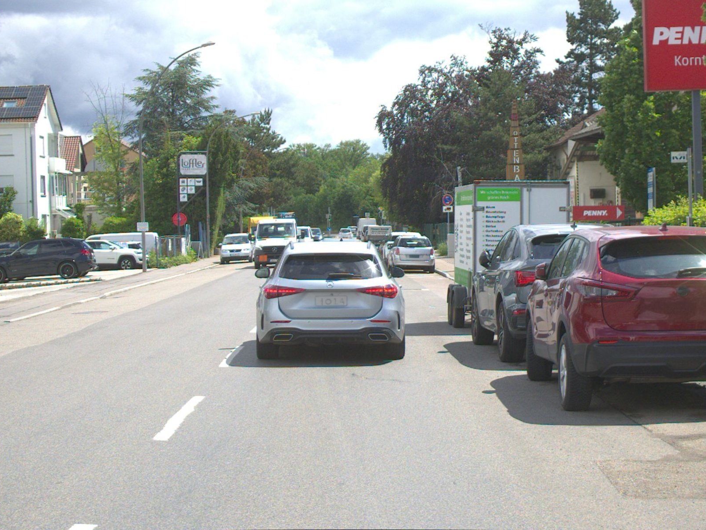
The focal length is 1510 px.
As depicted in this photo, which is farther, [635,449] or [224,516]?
[635,449]

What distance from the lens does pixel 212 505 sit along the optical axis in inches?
347

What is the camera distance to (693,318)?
12.5 metres

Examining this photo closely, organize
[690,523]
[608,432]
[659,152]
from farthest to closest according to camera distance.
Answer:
[659,152]
[608,432]
[690,523]

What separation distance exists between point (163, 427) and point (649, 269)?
13.8 feet

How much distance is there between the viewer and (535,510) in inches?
343

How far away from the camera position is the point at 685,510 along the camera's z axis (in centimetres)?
872

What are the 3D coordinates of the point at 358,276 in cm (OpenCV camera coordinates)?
(6, 13, 1734)

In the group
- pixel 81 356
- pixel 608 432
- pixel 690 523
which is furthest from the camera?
pixel 81 356

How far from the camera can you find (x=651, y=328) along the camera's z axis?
40.8 feet

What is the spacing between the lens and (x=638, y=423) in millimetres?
12695

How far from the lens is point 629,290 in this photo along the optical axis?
40.8ft

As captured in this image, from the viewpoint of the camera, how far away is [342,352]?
18.2 metres

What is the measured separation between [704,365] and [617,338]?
725 millimetres

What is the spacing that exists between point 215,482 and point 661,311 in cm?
440

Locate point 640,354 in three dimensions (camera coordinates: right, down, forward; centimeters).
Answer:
(235, 73, 1238)

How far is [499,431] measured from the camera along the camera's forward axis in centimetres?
1217

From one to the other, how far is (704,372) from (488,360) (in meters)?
6.66

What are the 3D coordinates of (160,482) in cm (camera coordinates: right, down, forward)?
(-122, 137, 962)

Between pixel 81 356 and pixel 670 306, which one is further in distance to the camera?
pixel 81 356

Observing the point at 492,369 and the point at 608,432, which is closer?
the point at 608,432

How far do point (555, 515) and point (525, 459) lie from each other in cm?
216

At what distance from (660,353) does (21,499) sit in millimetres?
5633
